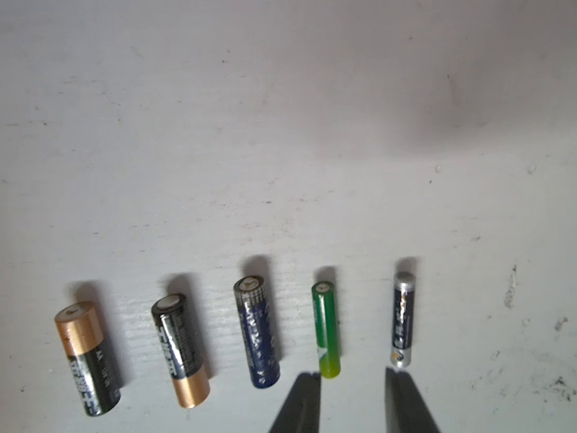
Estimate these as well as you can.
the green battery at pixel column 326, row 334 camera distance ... 160 millimeters
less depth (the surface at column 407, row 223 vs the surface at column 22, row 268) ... The surface at column 407, row 223
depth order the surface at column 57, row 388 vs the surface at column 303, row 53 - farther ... The surface at column 57, row 388
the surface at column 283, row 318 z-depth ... 170 millimeters
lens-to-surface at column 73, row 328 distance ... 167 millimeters
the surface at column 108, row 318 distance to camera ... 179 millimeters
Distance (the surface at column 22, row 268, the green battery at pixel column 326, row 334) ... 134 millimeters
